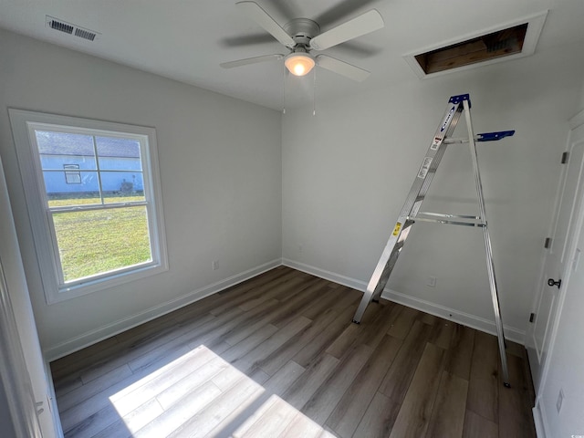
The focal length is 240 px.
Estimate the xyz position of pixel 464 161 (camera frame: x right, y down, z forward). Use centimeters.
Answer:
(169, -57, 231)

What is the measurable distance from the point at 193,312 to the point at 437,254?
2.81 meters

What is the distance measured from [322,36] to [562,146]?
6.99 feet

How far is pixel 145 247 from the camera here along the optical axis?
2.53m

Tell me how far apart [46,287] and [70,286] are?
6.5 inches

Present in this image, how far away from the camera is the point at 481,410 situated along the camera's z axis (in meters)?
1.64

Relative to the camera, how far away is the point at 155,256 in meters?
2.60

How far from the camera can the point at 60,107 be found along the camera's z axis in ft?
6.15

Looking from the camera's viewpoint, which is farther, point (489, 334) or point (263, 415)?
point (489, 334)

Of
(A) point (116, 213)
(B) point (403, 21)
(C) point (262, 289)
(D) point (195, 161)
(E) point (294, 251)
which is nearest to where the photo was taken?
(B) point (403, 21)

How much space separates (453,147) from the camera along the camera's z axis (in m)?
2.36

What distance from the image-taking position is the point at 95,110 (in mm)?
2029

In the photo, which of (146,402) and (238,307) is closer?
(146,402)

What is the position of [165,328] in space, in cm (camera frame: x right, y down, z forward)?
(-130, 113, 244)

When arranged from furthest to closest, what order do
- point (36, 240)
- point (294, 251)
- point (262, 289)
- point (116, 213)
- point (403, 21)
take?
point (294, 251) → point (262, 289) → point (116, 213) → point (36, 240) → point (403, 21)

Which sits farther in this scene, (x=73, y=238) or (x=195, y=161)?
(x=195, y=161)

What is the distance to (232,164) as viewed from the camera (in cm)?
314

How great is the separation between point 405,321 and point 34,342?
9.69ft

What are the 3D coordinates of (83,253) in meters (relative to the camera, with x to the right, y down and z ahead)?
(-1.88, 0.31, 2.12)

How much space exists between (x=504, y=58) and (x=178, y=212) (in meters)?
3.42

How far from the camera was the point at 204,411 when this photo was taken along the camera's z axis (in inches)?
63.8

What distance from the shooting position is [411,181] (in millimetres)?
2643

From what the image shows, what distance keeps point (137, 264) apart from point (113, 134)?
4.23 ft
